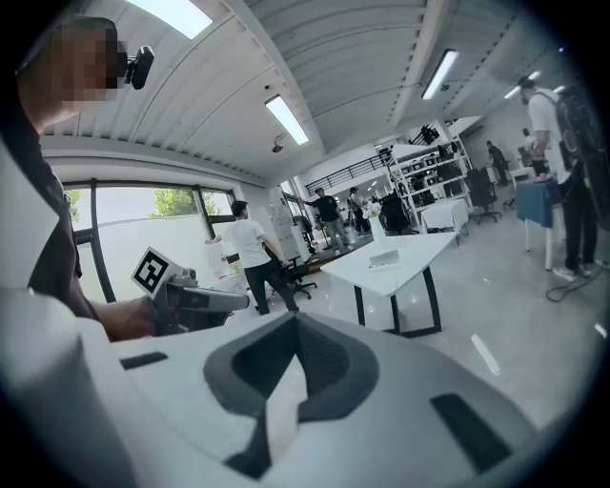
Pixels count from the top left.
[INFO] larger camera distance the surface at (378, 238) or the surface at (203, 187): surface at (203, 187)
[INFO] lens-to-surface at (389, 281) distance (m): 0.54
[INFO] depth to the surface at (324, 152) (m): 3.08
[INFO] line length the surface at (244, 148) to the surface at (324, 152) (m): 1.87
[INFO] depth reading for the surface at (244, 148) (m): 2.26
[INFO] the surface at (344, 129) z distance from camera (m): 2.64
